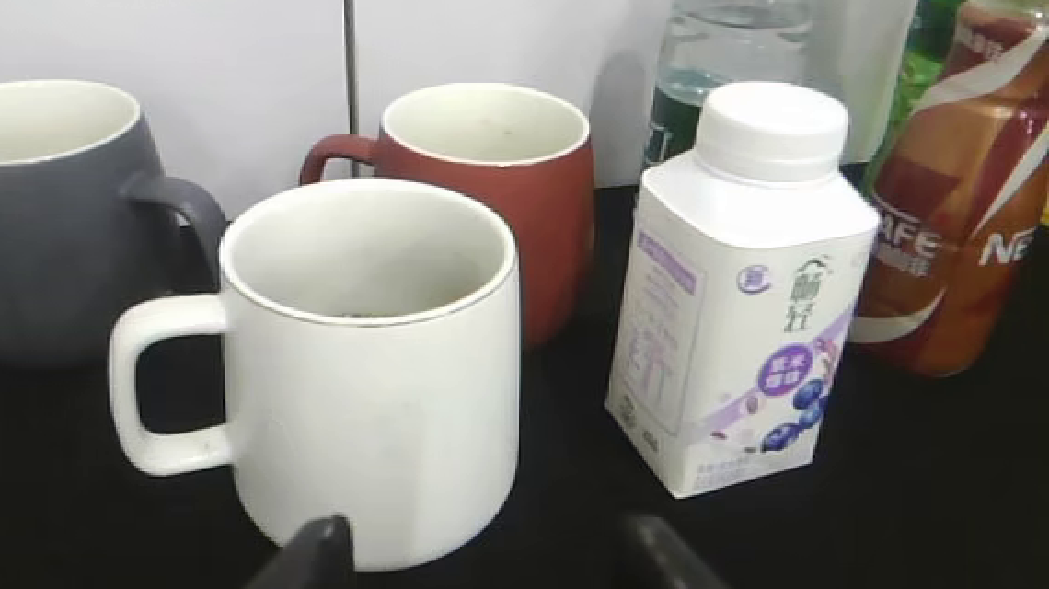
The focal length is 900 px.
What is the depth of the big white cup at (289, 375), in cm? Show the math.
Physical size ≈ 11.2 cm
Edge pixels: (109, 375), (519, 375)
Size in pixels = 519 − 109 = 410 px
Distance = focal length × physical size / size in pixels = 900 × 11.2 / 410 = 24.6 cm
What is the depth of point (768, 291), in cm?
25.3
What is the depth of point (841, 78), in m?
0.49
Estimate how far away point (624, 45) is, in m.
0.44
